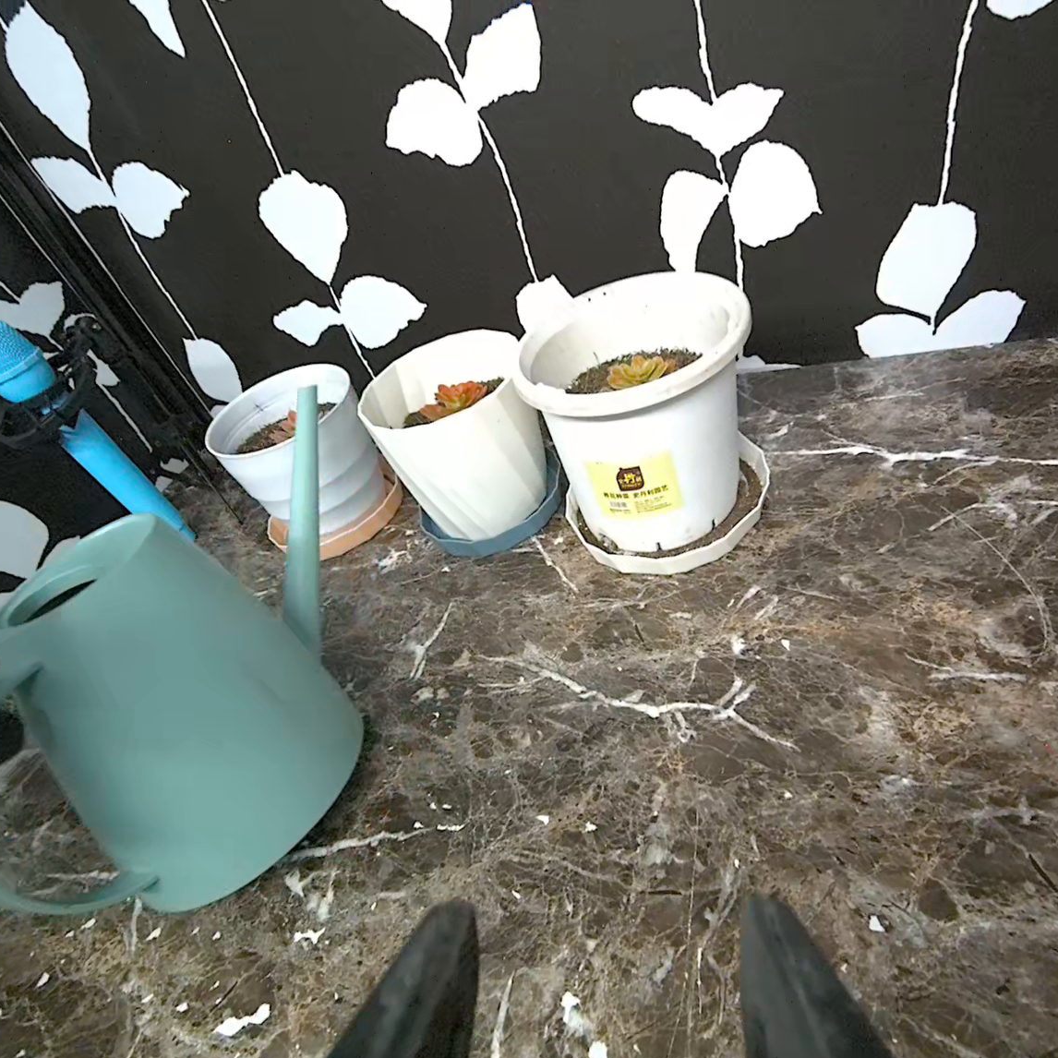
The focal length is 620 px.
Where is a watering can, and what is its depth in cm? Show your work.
Location: (192, 721)
Opposite edges: (75, 546), (256, 876)
Size in the image = sqrt((256 - 75)^2 + (876 - 546)^2) = 376 px
Real size: about 18.8 cm
Depth = focal length * real size / size in the image = 620 * 18.8 / 376 = 31.0 cm
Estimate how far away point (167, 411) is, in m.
0.811
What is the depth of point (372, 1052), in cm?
6.3
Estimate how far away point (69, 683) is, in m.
0.285
